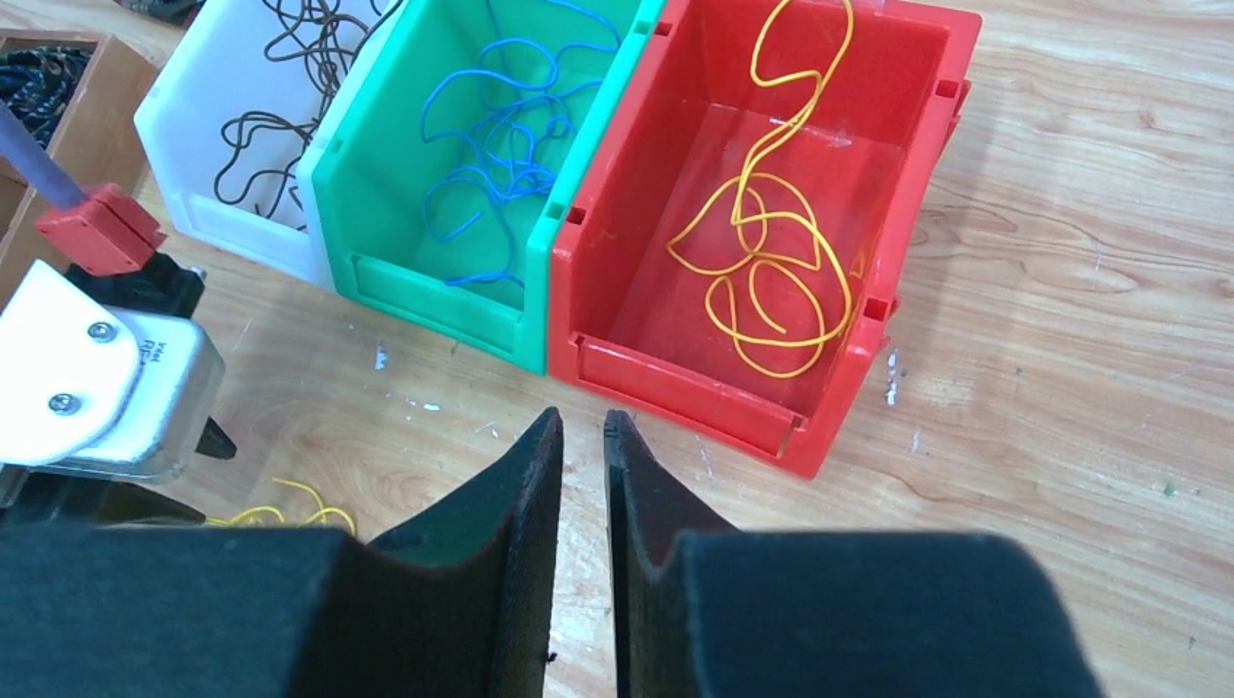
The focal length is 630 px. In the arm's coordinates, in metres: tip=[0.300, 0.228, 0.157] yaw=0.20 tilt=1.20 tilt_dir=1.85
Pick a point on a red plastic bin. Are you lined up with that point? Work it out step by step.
Red plastic bin: pixel (641, 320)
Spot straight below the gripper: (667, 488)
Gap right in the image: about -0.010 m
Gap up in the image: about 0.078 m
Image right, in the arm's axes = (cos(yaw), sin(yaw)) = (cos(0.20), sin(0.20)) = (0.980, 0.199)
Image up, in the arm's axes = (-sin(yaw), cos(yaw)) = (-0.199, 0.980)
Move = gap right * image right + gap up * image up = -0.010 * (0.980, 0.199) + 0.078 * (-0.199, 0.980) = (-0.025, 0.074) m
Goal = tip + move = (0.300, 0.228) + (-0.025, 0.074) = (0.275, 0.302) m
Length of the move = sqrt((-0.025)^2 + 0.074^2) = 0.078 m
Lined up (within 0.02 m)? 0.078 >= 0.02, so no
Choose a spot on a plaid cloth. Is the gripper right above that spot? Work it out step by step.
Plaid cloth: pixel (40, 71)
Spot straight below the gripper: (667, 488)
Gap right in the image: about -0.354 m
Gap up in the image: about 0.240 m
Image right, in the arm's axes = (cos(yaw), sin(yaw)) = (cos(0.20), sin(0.20)) = (0.980, 0.199)
Image up, in the arm's axes = (-sin(yaw), cos(yaw)) = (-0.199, 0.980)
Move = gap right * image right + gap up * image up = -0.354 * (0.980, 0.199) + 0.240 * (-0.199, 0.980) = (-0.395, 0.165) m
Goal = tip + move = (0.300, 0.228) + (-0.395, 0.165) = (-0.095, 0.393) m
Length of the move = sqrt((-0.395)^2 + 0.165^2) = 0.428 m
Lined up (within 0.02 m)? 0.428 >= 0.02, so no
